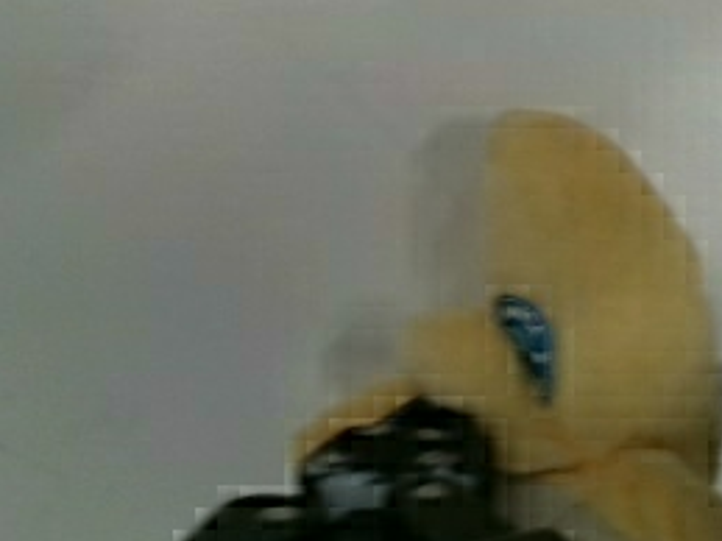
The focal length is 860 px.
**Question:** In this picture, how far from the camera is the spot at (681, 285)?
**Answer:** 151 mm

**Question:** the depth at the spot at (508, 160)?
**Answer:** 155 mm

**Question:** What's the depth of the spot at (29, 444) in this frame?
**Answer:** 172 mm

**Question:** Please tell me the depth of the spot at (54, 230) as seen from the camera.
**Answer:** 170 mm

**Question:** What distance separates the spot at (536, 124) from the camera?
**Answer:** 157 mm

